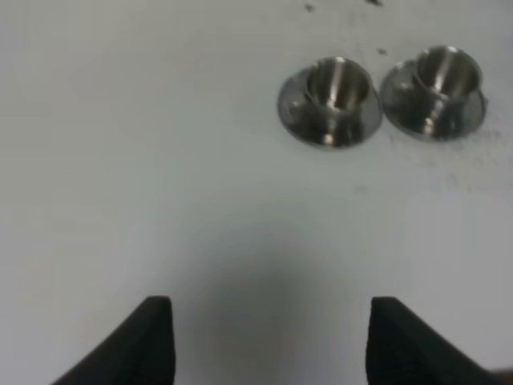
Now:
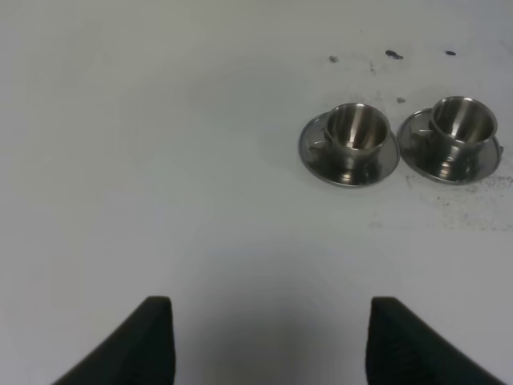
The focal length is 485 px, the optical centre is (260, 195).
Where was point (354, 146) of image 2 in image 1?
[336, 105]
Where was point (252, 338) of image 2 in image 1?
[239, 313]
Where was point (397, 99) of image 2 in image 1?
[378, 50]
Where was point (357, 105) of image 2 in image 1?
[336, 60]
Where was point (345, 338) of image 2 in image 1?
[333, 307]
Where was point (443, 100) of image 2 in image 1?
[426, 51]
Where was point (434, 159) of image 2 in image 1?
[418, 115]
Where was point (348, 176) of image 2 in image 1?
[330, 137]
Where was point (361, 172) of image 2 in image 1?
[344, 133]
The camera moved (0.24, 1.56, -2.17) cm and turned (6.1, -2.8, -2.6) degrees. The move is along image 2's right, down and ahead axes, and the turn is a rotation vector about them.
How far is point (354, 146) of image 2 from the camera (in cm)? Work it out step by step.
Match in image 1: (336, 105)
Lens distortion: small
Corrected for the turn = (336, 105) rotated by (-6.1, 2.8, 2.6) degrees = (362, 161)
Shift in y = 161 - 146 = 15 px
Pixels from centre = 161 - 195 = -34 px
Depth = (focal length * move down - pixels from centre * move ahead) / shift = (485 * 1.56 - (-34) * (-2.17)) / 15 = (756.6 - 73.78) / 15 = 682.82 / 15 = 45.5 cm
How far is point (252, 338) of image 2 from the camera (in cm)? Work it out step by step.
Match in image 1: (239, 313)
Lens distortion: small
Corrected for the turn = (239, 313) rotated by (-6.1, 2.8, 2.6) degrees = (256, 369)
Shift in y = 369 - 338 = 31 px
Pixels from centre = 369 - 195 = 174 px
Depth = (focal length * move down - pixels from centre * move ahead) / shift = (485 * 1.56 - 174 * (-2.17)) / 31 = (756.6 - (-377.58)) / 31 = 1134.18 / 31 = 36.6 cm
